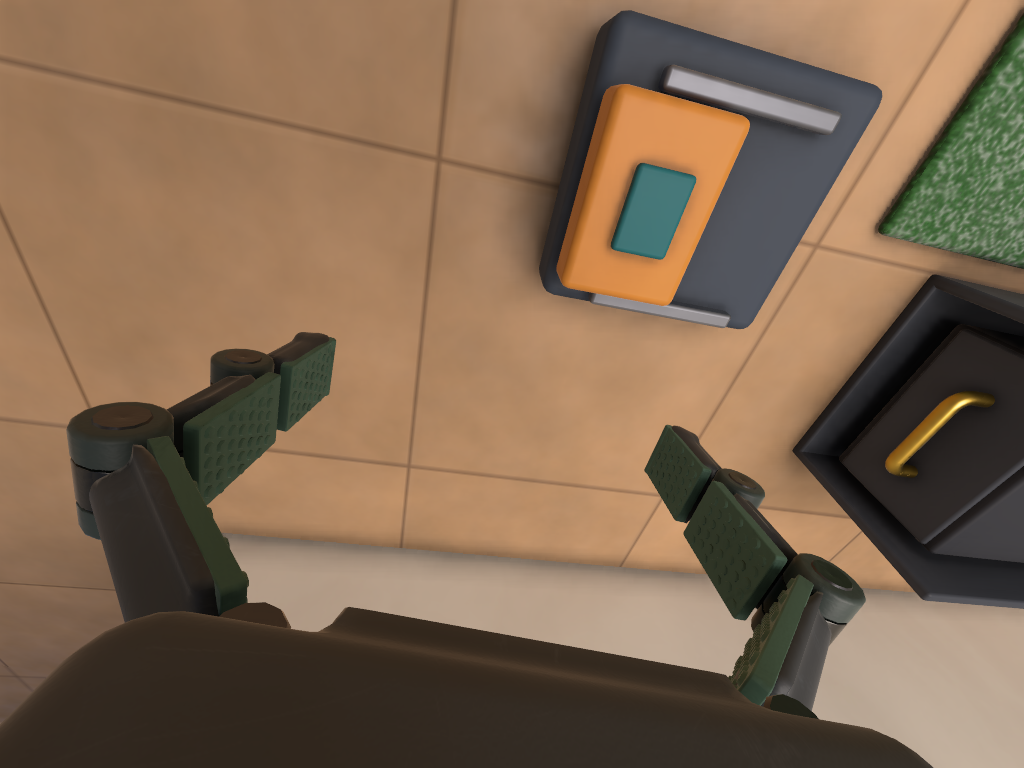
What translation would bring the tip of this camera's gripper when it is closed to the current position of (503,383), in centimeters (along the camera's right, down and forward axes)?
(-0.4, -1.1, 24.4)

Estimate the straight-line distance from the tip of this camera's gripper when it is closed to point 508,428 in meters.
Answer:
0.281

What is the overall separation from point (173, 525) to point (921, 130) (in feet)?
1.572

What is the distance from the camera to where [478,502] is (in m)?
0.515

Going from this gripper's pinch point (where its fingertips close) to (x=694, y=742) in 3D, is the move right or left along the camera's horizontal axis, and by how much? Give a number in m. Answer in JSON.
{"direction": "right", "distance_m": 0.022}

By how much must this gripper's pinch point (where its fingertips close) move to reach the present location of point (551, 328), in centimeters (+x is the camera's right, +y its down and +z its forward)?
(4.1, -6.2, 21.2)

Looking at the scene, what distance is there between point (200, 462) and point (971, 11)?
485 mm

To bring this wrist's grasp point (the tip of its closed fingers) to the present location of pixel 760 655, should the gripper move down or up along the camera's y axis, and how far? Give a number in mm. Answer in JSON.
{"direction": "down", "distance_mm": 40}

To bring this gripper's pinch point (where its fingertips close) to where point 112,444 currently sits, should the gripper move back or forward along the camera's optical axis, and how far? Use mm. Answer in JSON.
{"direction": "back", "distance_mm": 92}

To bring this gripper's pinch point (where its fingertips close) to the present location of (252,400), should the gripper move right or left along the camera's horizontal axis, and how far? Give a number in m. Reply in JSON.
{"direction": "left", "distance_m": 0.064}

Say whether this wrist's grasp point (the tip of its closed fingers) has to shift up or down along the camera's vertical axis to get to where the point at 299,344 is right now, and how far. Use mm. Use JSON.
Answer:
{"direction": "up", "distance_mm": 24}

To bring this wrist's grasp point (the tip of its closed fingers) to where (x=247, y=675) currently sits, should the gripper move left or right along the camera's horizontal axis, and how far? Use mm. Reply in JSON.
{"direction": "left", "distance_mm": 18}

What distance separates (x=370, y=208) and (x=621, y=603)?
56.6 cm

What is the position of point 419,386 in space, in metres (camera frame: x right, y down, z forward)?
(-0.094, 0.003, 0.412)

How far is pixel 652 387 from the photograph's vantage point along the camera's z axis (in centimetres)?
42.5

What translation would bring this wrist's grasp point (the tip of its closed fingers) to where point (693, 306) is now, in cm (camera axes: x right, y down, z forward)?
(14.4, -7.0, 14.3)

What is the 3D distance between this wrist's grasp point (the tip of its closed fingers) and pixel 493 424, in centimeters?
27.7

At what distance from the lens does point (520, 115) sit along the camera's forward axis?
11.31 inches

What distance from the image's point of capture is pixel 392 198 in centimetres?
31.4

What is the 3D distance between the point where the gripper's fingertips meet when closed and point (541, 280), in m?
0.183
